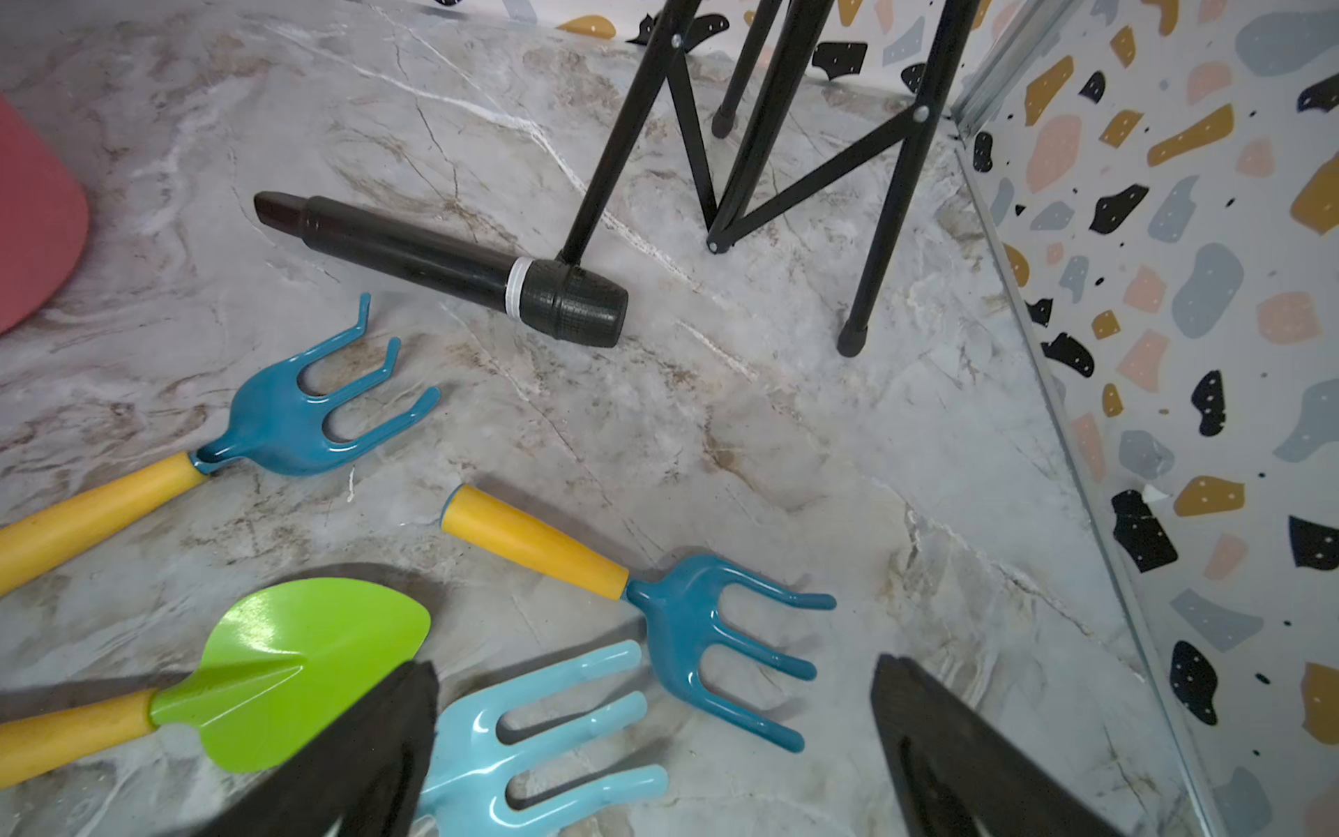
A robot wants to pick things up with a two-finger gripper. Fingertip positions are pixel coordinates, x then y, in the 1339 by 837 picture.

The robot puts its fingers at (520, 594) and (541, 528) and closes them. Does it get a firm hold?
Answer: No

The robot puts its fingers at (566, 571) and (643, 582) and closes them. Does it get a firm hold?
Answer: No

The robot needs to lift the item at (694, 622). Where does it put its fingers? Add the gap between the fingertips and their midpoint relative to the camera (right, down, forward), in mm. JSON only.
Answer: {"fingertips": [[610, 616], [620, 548]], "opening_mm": 34, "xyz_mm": [-24, 86, 261]}

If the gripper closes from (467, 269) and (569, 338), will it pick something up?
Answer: No

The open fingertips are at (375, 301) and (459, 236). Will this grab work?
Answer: Yes

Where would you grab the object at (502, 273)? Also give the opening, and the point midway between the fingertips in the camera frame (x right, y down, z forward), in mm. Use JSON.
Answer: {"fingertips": [[439, 333], [507, 246]], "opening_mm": 76, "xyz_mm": [-121, -78, 307]}

